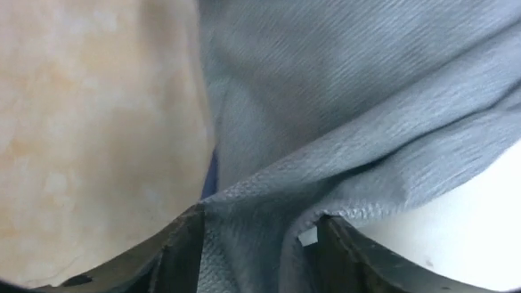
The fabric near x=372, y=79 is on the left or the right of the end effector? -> right
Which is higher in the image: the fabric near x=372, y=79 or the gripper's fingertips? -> the fabric near x=372, y=79
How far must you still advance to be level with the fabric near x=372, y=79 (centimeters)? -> ~4.1 centimeters
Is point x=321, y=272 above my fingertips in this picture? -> no
